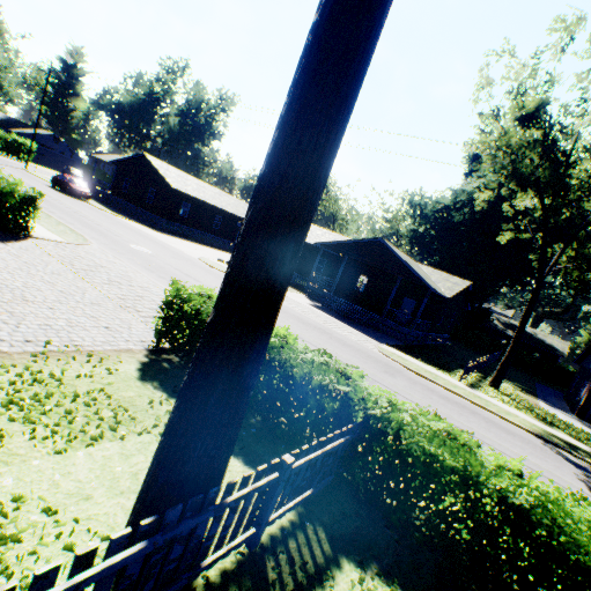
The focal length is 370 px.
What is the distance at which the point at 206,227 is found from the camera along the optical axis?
45.8 m

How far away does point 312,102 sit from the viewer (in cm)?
311

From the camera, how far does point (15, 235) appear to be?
1500 cm

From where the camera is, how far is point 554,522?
465 centimetres

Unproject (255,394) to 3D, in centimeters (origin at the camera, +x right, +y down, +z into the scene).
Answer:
(-79, 199, 726)

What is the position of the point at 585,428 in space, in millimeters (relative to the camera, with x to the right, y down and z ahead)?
(18415, 8453, 22012)

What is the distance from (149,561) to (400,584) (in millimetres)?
3545

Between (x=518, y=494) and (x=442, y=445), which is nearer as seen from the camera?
(x=518, y=494)

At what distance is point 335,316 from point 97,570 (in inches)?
1003

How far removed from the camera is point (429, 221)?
49223 mm

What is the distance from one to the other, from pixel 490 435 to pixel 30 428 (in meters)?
13.7

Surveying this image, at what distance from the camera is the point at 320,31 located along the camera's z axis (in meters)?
3.04

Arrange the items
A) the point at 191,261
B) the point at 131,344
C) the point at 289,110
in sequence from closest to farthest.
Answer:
the point at 289,110 → the point at 131,344 → the point at 191,261

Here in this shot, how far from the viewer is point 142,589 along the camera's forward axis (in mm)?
3057

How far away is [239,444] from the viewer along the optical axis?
6.57m

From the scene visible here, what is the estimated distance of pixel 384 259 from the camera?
29.0 meters

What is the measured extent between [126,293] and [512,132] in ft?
76.6

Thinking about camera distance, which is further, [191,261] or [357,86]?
[191,261]

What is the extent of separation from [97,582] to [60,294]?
970cm

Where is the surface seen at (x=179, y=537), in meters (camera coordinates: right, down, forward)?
(-1.02, 2.16, 3.20)

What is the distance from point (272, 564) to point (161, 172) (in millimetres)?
41731

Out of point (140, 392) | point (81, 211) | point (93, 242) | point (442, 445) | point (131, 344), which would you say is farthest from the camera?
point (81, 211)

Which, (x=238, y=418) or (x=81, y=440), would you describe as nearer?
(x=238, y=418)
